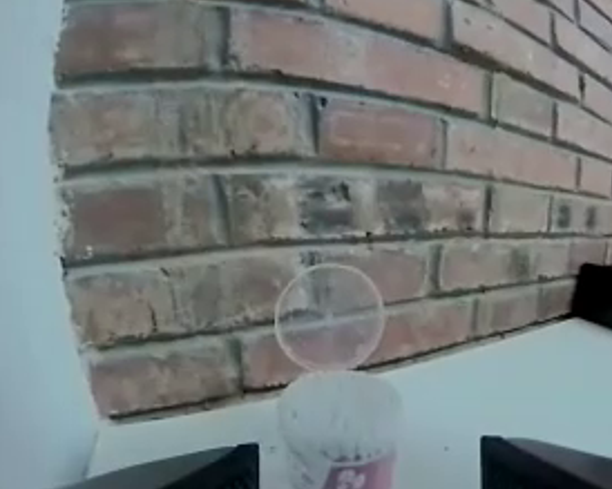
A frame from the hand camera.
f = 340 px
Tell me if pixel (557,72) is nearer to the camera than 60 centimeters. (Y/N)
Y.
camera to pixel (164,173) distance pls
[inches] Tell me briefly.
Pixel (164,173) appears at a camera distance of 8.5 inches.
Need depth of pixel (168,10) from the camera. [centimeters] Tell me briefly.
Measured from the camera, pixel (168,10) is 20.1 centimeters away.
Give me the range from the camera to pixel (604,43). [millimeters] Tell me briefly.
The depth of pixel (604,43) is 345 millimeters.
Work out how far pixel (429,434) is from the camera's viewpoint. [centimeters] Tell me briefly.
The camera is separated from pixel (429,434) by 20.0 centimeters.
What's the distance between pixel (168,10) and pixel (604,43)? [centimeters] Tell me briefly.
A string stretched from pixel (168,10) to pixel (604,43) would measure 55.5 centimeters.
